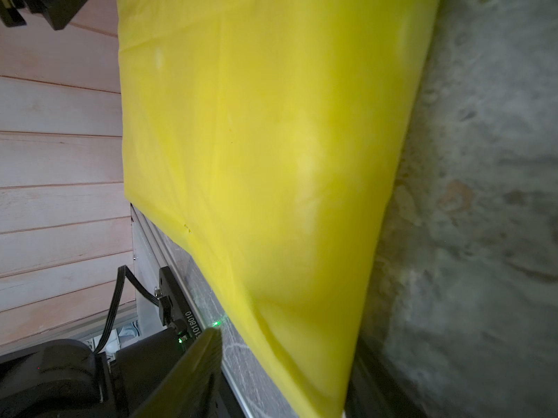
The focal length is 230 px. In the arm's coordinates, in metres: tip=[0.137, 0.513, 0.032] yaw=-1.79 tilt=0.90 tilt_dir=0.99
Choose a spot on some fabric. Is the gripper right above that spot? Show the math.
Fabric: pixel (267, 144)
Where the gripper would land: (315, 321)
Gap right in the picture ≈ 0.002 m
Gap up in the picture ≈ 0.072 m
Picture right, in the arm's axes = (cos(yaw), sin(yaw)) = (cos(-1.79), sin(-1.79)) = (-0.217, -0.976)
Picture up, in the arm's axes = (-sin(yaw), cos(yaw)) = (0.976, -0.217)
Move = gap right × picture right + gap up × picture up = 0.002 × (-0.217, -0.976) + 0.072 × (0.976, -0.217) = (0.070, -0.018) m
New position = tip + move = (0.137, 0.513) + (0.070, -0.018) = (0.207, 0.495) m
Distance to move = √(0.070² + (-0.018)²) = 0.072 m
Lined up (within 0.02 m)? 0.072 ≥ 0.02, so no
